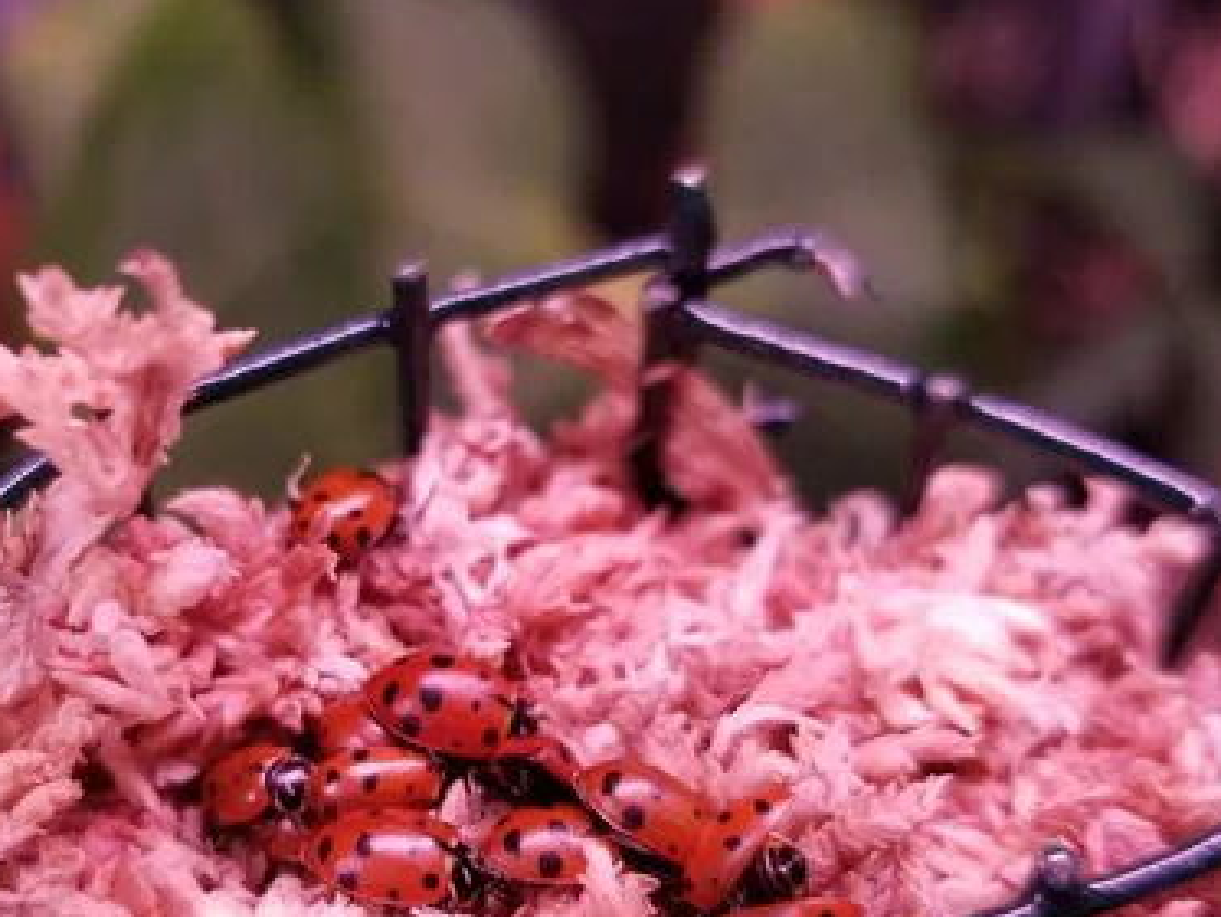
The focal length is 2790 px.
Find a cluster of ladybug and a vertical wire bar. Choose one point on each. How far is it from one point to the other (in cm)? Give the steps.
Cluster of ladybug: pixel (538, 826), depth: about 11.3 cm
Vertical wire bar: pixel (669, 335), depth: about 13.1 cm
Gap across the image: about 2.3 cm
Depth gap = 13.1 - 11.3 = 1.8 cm
Total distance = sqrt(gap across the image^2 + depth gap^2) = sqrt(2.3^2 + 1.8^2) = 2.9 cm
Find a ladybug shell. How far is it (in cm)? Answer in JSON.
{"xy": [384, 856], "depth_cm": 11.1}
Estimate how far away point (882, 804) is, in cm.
11.4
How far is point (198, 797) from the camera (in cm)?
11.8
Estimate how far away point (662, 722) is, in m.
0.117
